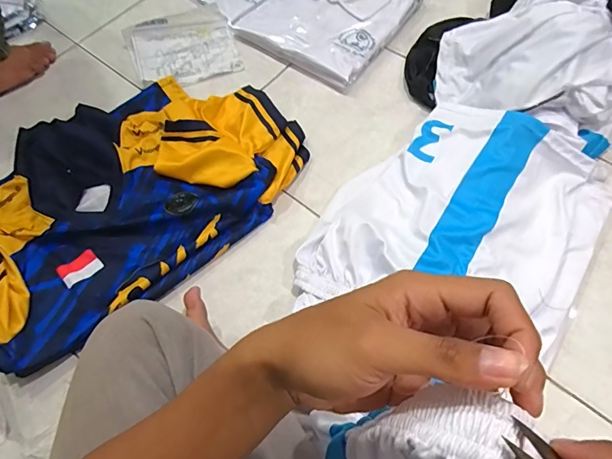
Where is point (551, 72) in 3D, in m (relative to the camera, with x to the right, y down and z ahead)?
(0.389, -0.251, 0.696)

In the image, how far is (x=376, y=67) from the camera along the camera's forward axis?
83.7cm

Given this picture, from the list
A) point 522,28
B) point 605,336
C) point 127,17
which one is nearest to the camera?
point 605,336

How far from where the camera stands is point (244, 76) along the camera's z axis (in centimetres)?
81.3

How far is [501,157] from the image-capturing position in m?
0.688

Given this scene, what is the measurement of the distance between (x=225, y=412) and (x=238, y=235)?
428 mm

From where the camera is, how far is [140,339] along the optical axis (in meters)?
0.394

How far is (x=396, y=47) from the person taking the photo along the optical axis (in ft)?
2.808

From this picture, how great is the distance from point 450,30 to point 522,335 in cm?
75.0

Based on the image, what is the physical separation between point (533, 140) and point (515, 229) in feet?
0.487

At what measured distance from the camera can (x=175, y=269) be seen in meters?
0.627

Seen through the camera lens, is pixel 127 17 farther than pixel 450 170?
Yes

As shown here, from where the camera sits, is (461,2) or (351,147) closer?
(351,147)

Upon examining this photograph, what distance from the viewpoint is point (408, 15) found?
0.871 metres

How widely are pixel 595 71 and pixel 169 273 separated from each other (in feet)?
2.391

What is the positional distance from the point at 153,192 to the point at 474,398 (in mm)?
577

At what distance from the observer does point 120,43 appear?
2.686 ft

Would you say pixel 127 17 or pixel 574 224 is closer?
pixel 574 224

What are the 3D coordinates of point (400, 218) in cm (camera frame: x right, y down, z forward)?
(14.6, -1.7, 67.6)

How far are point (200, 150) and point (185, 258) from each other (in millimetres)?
181

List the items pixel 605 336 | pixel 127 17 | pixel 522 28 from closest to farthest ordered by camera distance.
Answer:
pixel 605 336 → pixel 522 28 → pixel 127 17

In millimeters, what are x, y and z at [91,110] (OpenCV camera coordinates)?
(-373, -208, 716)

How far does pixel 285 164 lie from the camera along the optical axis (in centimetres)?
70.1
